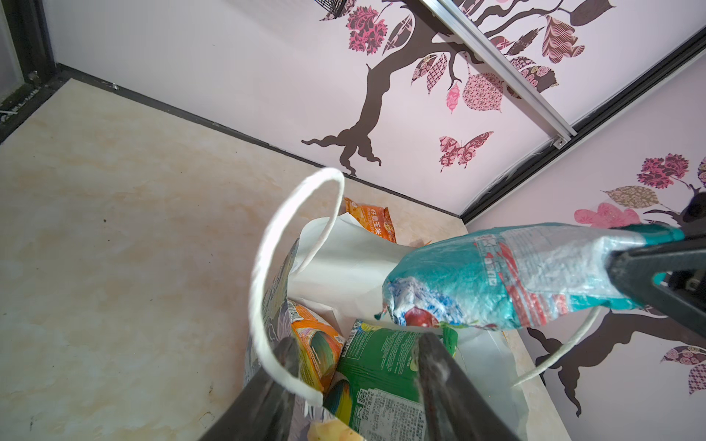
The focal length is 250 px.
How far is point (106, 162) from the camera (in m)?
0.376
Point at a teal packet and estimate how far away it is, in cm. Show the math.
Location: (496, 279)
Endpoints: (529, 225), (538, 326)
Span in pixels = sqrt((538 - 529)**2 + (326 - 225)**2) = 101 px
Physical span ~ 5.1 cm
Distance = focal length * physical span / span in pixels = 250 * 5.1 / 101 = 12.6 cm
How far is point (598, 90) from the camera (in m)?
0.693
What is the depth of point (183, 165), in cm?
44.3
